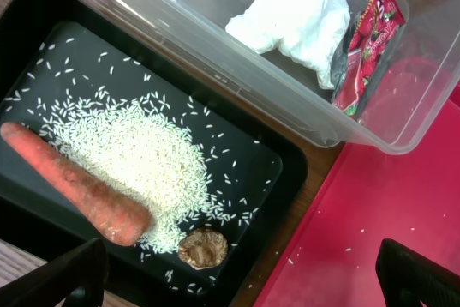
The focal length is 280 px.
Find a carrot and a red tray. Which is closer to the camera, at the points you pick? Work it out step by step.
Carrot: at (119, 217), depth ≈ 22.5 cm
Red tray: at (431, 198), depth ≈ 32.3 cm
Depths: 22.5 < 32.3
Closer: carrot
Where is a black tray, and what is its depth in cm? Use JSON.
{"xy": [20, 210], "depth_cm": 24.0}
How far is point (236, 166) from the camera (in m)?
0.277
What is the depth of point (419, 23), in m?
0.275
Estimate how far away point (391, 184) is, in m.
0.312
